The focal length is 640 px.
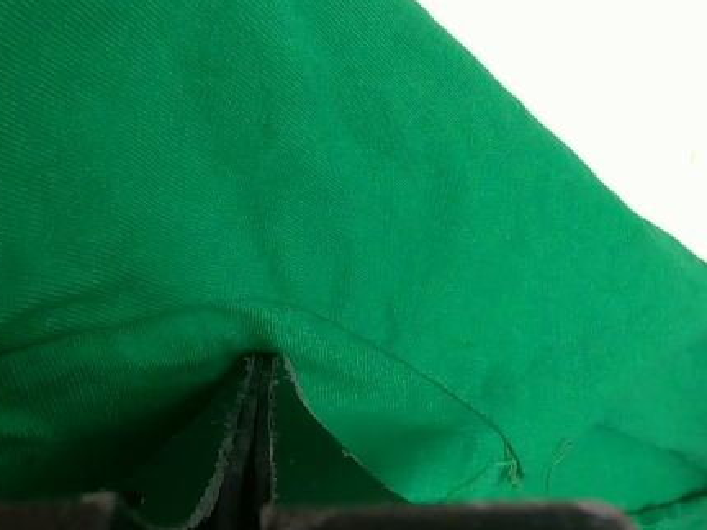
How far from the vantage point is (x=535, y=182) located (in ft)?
0.655

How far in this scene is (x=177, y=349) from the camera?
0.124 metres

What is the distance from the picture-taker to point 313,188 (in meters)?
0.138

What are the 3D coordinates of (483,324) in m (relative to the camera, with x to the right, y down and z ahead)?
(0.040, 0.019, 0.202)

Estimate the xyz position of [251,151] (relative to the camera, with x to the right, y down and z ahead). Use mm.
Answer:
(-20, -23, 126)

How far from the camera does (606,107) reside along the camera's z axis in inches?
9.16

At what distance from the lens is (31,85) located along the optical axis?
0.097 m

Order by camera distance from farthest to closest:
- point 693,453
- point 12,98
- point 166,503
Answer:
point 693,453
point 12,98
point 166,503

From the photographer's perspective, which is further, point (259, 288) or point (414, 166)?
point (414, 166)

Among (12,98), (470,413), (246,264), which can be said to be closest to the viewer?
(12,98)

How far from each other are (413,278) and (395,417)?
40 millimetres

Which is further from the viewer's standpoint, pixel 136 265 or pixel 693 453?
pixel 693 453

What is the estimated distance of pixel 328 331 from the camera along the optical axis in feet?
0.502

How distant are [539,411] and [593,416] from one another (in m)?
0.046

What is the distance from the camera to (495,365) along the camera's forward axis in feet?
0.702

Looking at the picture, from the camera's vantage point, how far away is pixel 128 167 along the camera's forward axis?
10.9 cm

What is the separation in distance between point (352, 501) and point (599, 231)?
0.611 ft

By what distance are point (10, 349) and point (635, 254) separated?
0.742 ft

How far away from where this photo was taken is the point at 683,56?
0.262 metres

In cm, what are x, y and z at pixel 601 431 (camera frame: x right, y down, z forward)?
(11.1, 7.5, 29.7)

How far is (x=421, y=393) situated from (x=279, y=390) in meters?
0.076

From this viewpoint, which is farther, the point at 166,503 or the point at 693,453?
the point at 693,453
